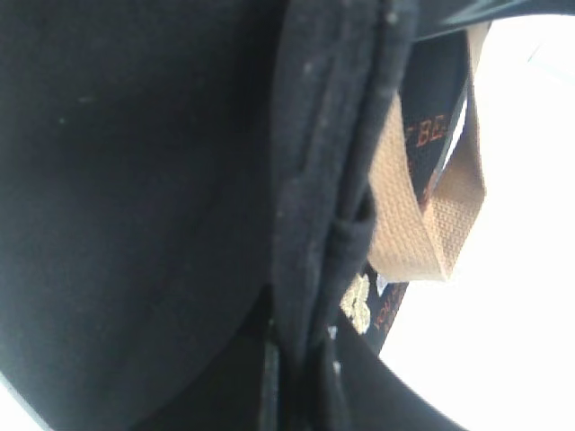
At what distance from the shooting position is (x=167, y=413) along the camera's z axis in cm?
6.5

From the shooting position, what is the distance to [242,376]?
2.98 inches

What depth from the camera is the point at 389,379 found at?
7.6 centimetres

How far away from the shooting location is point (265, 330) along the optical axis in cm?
9.2

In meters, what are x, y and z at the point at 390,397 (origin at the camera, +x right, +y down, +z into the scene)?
(0.016, 0.031, 0.070)

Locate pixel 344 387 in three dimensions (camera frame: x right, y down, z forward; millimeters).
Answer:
(9, 30, 73)

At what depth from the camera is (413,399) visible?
7.0cm

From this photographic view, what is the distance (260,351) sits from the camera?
84mm

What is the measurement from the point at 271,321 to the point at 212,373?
2.0 cm

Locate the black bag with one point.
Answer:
(134, 180)

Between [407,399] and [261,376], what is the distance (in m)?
0.024

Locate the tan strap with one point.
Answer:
[403,216]

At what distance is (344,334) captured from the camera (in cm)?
9.1

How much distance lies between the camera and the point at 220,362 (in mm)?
82
